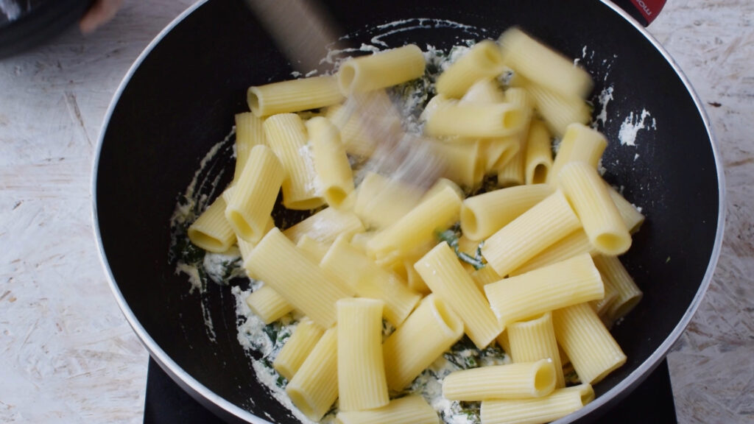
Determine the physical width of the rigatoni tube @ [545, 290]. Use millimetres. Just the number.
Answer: 19
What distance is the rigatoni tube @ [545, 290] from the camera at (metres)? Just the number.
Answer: 0.461
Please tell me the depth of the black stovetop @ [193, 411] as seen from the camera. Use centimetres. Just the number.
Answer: 48.6
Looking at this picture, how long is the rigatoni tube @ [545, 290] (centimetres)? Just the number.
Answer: 5.1
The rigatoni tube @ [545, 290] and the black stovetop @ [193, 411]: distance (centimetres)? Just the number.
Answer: 17.8
